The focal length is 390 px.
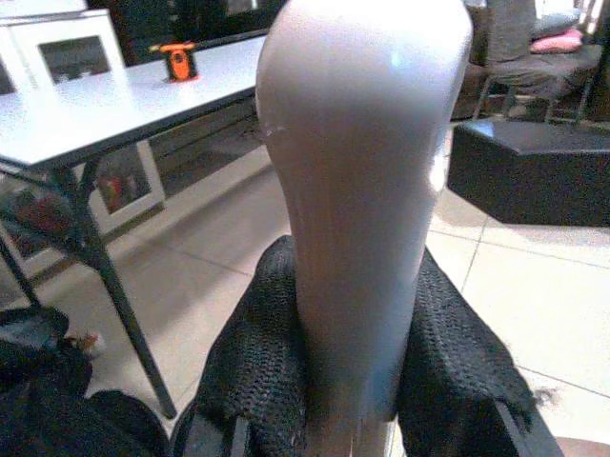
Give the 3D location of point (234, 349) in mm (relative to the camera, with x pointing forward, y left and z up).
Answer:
(60, 11, -18)

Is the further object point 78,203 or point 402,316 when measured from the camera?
point 78,203

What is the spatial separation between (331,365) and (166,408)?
0.939 metres

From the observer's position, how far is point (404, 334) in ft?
0.200

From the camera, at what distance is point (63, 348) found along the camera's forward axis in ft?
3.010

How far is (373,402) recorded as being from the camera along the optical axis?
0.065m

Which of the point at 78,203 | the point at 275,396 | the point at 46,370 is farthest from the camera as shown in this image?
the point at 46,370

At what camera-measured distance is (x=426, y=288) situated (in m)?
0.067

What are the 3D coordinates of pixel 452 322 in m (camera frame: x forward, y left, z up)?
(0.062, -0.023, -0.015)

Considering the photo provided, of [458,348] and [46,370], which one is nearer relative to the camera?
[458,348]

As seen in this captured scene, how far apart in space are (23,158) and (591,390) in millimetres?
1174

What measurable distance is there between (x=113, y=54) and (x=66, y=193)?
1001mm

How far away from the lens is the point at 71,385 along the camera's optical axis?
2.931 ft

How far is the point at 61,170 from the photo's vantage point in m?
0.564

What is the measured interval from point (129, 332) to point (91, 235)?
240 millimetres

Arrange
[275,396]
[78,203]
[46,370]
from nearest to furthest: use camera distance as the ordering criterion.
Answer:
[275,396] → [78,203] → [46,370]

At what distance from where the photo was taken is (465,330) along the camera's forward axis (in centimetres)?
6.1

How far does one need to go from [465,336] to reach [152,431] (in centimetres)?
88.6

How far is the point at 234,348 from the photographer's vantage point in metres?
0.060

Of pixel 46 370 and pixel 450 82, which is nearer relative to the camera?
pixel 450 82

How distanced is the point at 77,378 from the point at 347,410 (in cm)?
106.2

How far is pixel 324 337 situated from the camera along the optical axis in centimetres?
6.1

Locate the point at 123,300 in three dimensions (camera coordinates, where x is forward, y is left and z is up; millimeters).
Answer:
(740, 347, -132)
